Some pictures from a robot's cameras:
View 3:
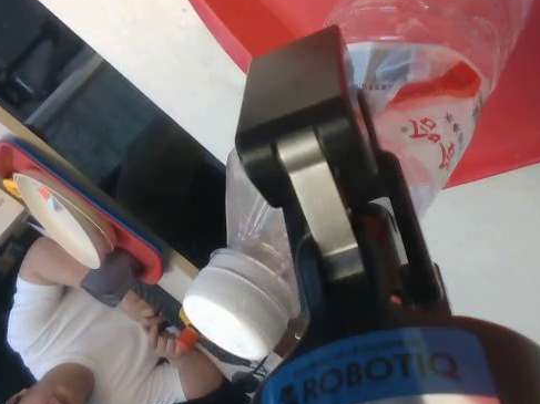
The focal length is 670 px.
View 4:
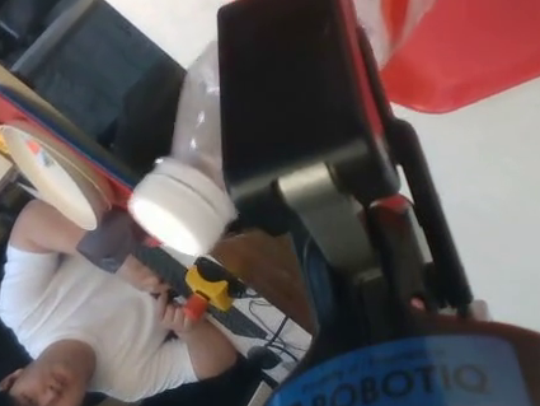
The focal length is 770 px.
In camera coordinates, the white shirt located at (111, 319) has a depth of 6.4 ft.
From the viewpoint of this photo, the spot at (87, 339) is 6.4 ft away.
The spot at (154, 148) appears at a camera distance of 5.4 ft.
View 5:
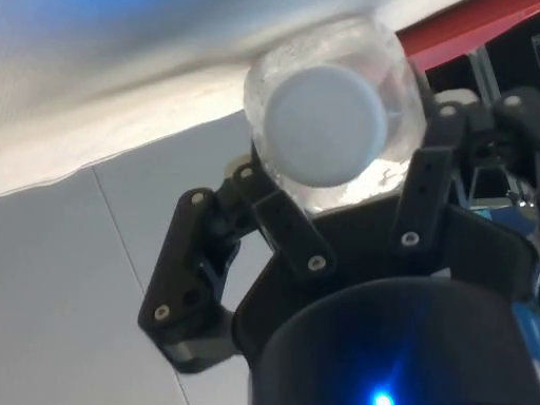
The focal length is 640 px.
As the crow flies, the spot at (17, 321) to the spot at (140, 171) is 1.1 ft.
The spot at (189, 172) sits 4.1 ft from the camera.
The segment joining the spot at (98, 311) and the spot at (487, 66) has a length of 5.2 ft.
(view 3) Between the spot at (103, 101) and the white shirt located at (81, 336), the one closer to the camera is the white shirt located at (81, 336).
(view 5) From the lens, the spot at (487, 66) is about 7.2 ft away.
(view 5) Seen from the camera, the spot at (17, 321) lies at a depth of 3.7 ft.
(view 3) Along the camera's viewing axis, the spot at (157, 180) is 5.3 ft out.
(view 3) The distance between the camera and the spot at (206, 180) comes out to 5.8 ft.
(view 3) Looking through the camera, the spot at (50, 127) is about 4.8 ft away.
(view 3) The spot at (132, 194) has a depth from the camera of 5.2 ft.
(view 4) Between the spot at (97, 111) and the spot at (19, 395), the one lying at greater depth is the spot at (97, 111).
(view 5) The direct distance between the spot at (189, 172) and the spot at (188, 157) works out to 0.1 ft.
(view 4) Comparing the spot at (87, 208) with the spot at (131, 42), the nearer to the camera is the spot at (87, 208).
